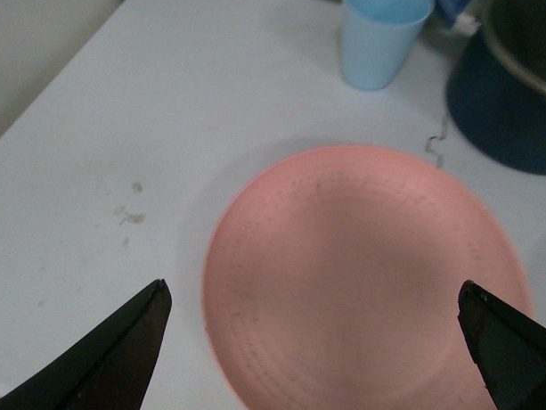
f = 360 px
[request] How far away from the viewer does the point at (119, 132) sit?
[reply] 34.6 centimetres or so.
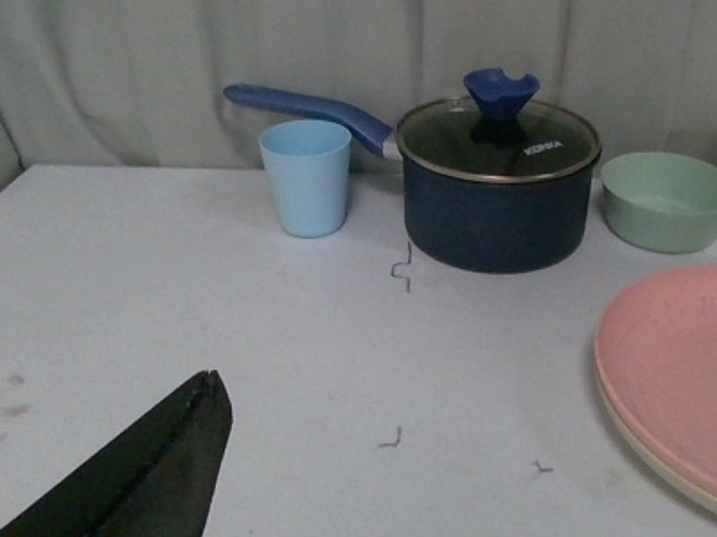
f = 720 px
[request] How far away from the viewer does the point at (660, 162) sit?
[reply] 65.0 centimetres or so.
